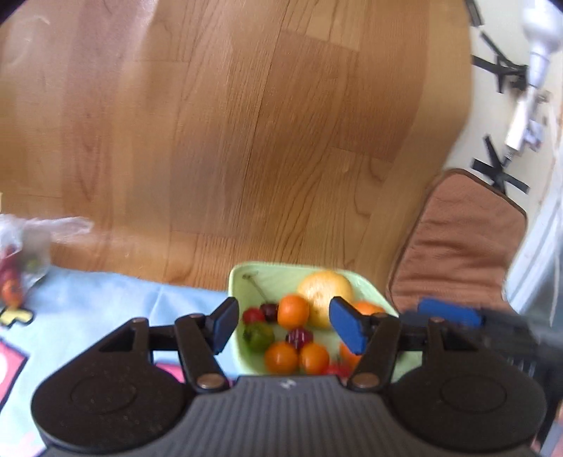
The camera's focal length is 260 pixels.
From where the picture was taken, the point at (x=414, y=55) is about 22.6 centimetres away.
In camera coordinates, the point at (x=153, y=60) has a depth of 20.6 centimetres.
The camera is separated from the green bowl at (x=291, y=271) by 30.6 centimetres.
The point at (x=216, y=141) is at a depth of 26.6 centimetres.
Straight-line distance, the green bowl at (x=291, y=271) to the point at (x=403, y=156): 20.4 centimetres.
Comparing the point at (x=200, y=291) with the point at (x=289, y=321), the nearer to the camera is the point at (x=289, y=321).
The point at (x=403, y=156) lies at roughly 30.1 centimetres from the camera.
